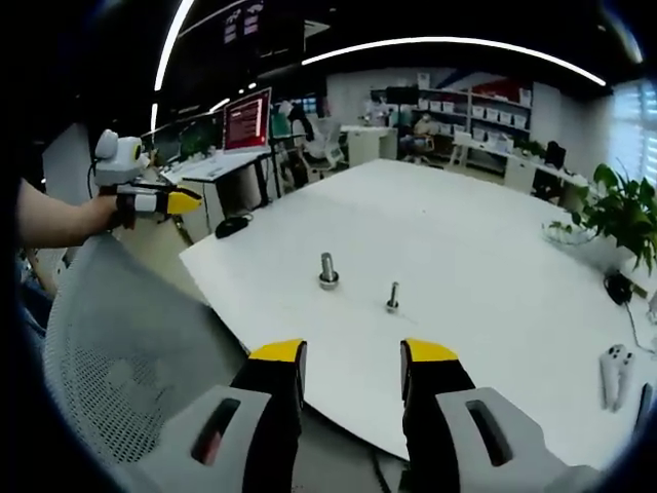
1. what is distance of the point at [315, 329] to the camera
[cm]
31.9cm
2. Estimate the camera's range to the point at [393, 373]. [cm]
24.9cm
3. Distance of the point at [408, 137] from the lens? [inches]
157.6in
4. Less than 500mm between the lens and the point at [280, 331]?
yes
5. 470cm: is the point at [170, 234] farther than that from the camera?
no
